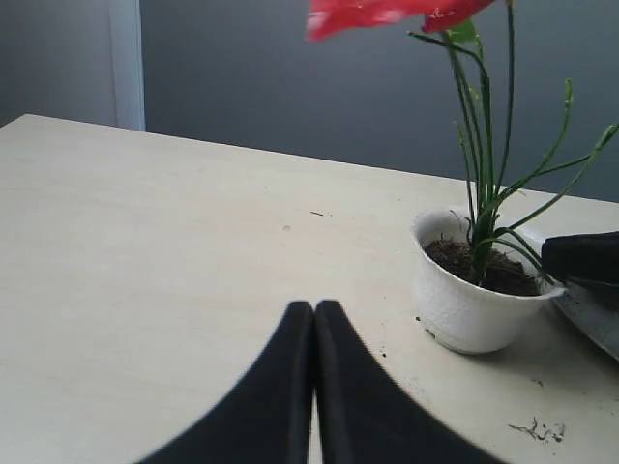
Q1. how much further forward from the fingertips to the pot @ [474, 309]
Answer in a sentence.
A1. Along the tool axis, the pot @ [474, 309] sits beyond the tool tip by 223 millimeters.

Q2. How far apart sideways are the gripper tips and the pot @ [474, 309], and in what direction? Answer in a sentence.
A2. The left/right displacement of the pot @ [474, 309] relative to the tool tip is 129 millimeters to the right.

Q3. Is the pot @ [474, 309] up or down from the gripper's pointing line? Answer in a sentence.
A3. In the end effector's frame, pointing straight at the pot @ [474, 309] requires the gripper to move down.

